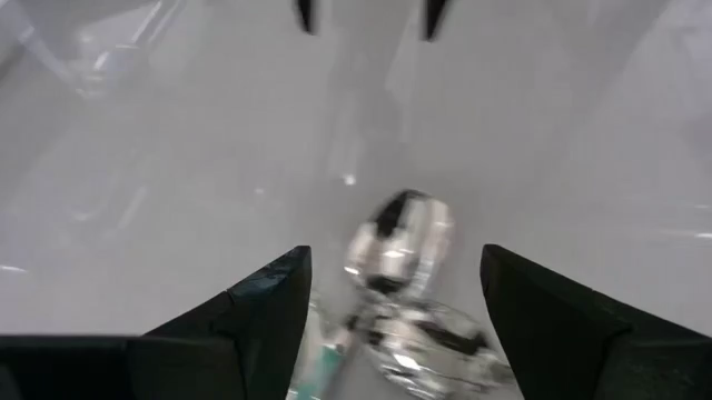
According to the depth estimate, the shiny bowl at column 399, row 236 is 17 cm from the camera.
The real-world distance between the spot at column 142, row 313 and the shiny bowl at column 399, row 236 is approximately 13 cm.
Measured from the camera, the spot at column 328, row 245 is 18 cm away.
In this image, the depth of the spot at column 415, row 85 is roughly 24 cm.
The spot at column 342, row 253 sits 18 cm from the camera.
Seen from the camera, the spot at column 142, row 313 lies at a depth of 17 cm.
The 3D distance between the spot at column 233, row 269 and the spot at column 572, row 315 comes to 15 cm.
